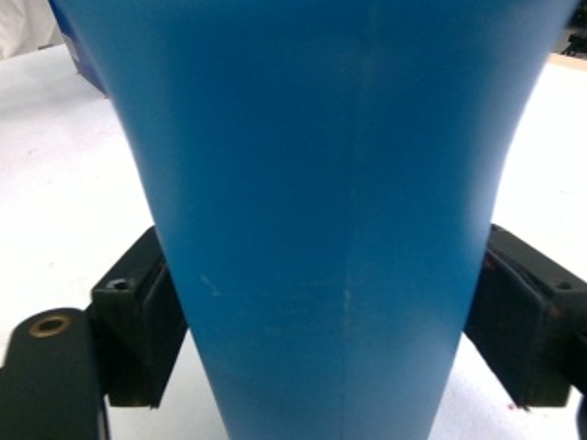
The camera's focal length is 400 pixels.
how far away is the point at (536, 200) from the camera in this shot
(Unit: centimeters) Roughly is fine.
The distance between the lens and the point at (536, 200) is 24 cm.
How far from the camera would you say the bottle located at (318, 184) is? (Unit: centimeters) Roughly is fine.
From where the picture was taken, the bottle located at (318, 184) is about 4 cm away.
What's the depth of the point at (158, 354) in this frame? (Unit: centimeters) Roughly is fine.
The point at (158, 354) is at a depth of 7 cm.
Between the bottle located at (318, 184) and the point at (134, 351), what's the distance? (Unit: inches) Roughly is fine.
The distance separating the bottle located at (318, 184) and the point at (134, 351) is roughly 2 in.
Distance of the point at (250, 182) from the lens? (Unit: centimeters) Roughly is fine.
The camera sees the point at (250, 182) at a depth of 4 cm.
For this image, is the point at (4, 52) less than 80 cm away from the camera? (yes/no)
no
